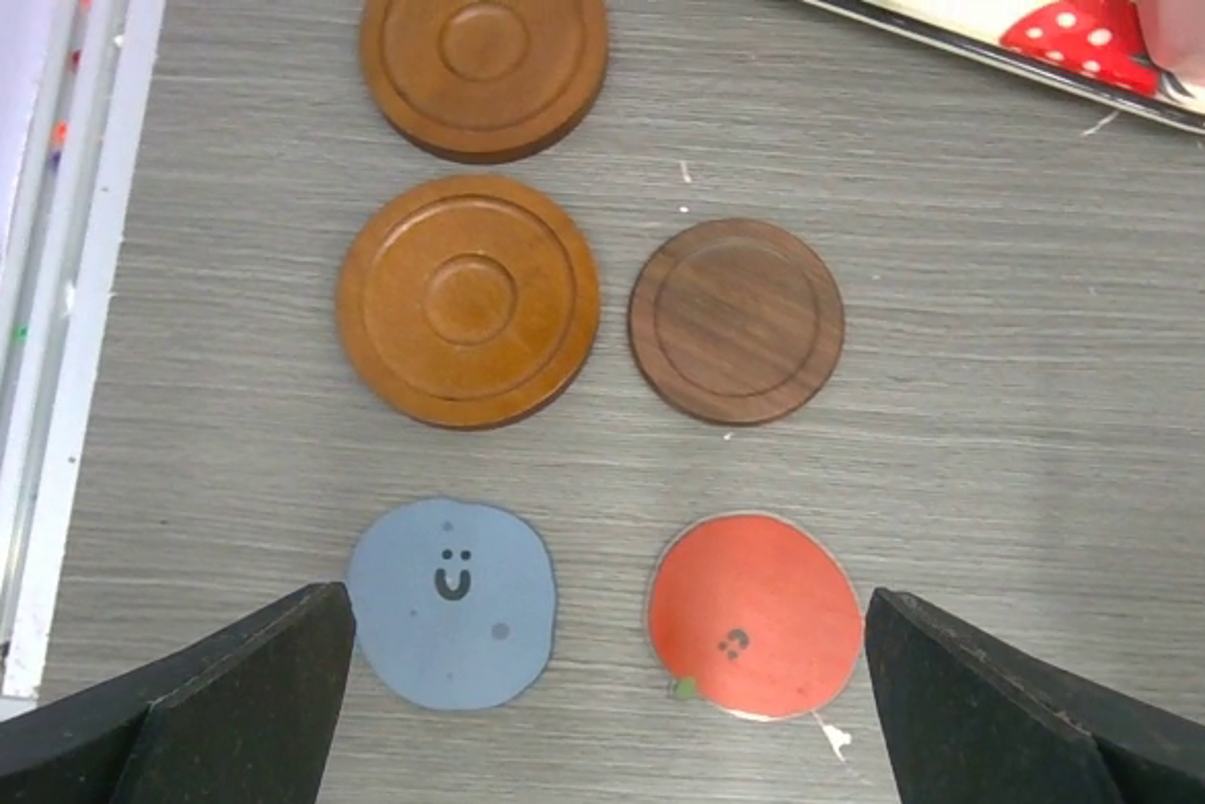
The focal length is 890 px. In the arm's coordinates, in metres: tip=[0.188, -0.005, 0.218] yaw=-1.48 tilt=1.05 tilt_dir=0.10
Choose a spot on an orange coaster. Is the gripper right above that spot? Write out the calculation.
Orange coaster: at (753, 605)
Going straight down, the gripper lands at: (620, 635)
Offset right in the picture ≈ 0.053 m
Offset up in the picture ≈ 0.011 m
Picture right, in the arm's axes = (cos(yaw), sin(yaw)) = (cos(-1.48), sin(-1.48)) = (0.091, -0.996)
Picture up, in the arm's axes = (-sin(yaw), cos(yaw)) = (0.996, 0.091)
Move = offset right · picture right + offset up · picture up = 0.053 · (0.091, -0.996) + 0.011 · (0.996, 0.091) = (0.016, -0.052) m
Target = tip + move = (0.188, -0.005) + (0.016, -0.052) = (0.204, -0.057) m
Distance to move = √(0.016² + (-0.052)²) = 0.054 m
Lined up (within 0.02 m)? 0.054 ≥ 0.02, so no
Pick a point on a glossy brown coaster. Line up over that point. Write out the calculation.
Glossy brown coaster: at (467, 278)
Going straight down, the gripper lands at: (620, 635)
Offset right in the picture ≈ -0.064 m
Offset up in the picture ≈ 0.147 m
Picture right, in the arm's axes = (cos(yaw), sin(yaw)) = (cos(-1.48), sin(-1.48)) = (0.091, -0.996)
Picture up, in the arm's axes = (-sin(yaw), cos(yaw)) = (0.996, 0.091)
Move = offset right · picture right + offset up · picture up = -0.064 · (0.091, -0.996) + 0.147 · (0.996, 0.091) = (0.141, 0.077) m
Target = tip + move = (0.188, -0.005) + (0.141, 0.077) = (0.329, 0.072) m
Distance to move = √(0.141² + 0.077²) = 0.161 m
Lined up already (within 0.02 m)? 0.161 ≥ 0.02, so no
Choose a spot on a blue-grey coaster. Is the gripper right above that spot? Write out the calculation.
Blue-grey coaster: at (451, 580)
Going straight down, the gripper lands at: (620, 635)
Offset right in the picture ≈ -0.068 m
Offset up in the picture ≈ 0.021 m
Picture right, in the arm's axes = (cos(yaw), sin(yaw)) = (cos(-1.48), sin(-1.48)) = (0.091, -0.996)
Picture up, in the arm's axes = (-sin(yaw), cos(yaw)) = (0.996, 0.091)
Move = offset right · picture right + offset up · picture up = -0.068 · (0.091, -0.996) + 0.021 · (0.996, 0.091) = (0.015, 0.070) m
Target = tip + move = (0.188, -0.005) + (0.015, 0.070) = (0.203, 0.065) m
Distance to move = √(0.015² + 0.070²) = 0.072 m
Lined up (within 0.02 m)? 0.072 ≥ 0.02, so no
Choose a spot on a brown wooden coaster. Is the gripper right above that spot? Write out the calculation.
Brown wooden coaster: at (480, 66)
Going straight down, the gripper lands at: (620, 635)
Offset right in the picture ≈ -0.061 m
Offset up in the picture ≈ 0.245 m
Picture right, in the arm's axes = (cos(yaw), sin(yaw)) = (cos(-1.48), sin(-1.48)) = (0.091, -0.996)
Picture up, in the arm's axes = (-sin(yaw), cos(yaw)) = (0.996, 0.091)
Move = offset right · picture right + offset up · picture up = -0.061 · (0.091, -0.996) + 0.245 · (0.996, 0.091) = (0.238, 0.083) m
Target = tip + move = (0.188, -0.005) + (0.238, 0.083) = (0.426, 0.078) m
Distance to move = √(0.238² + 0.083²) = 0.252 m
Lined up (within 0.02 m)? 0.252 ≥ 0.02, so no
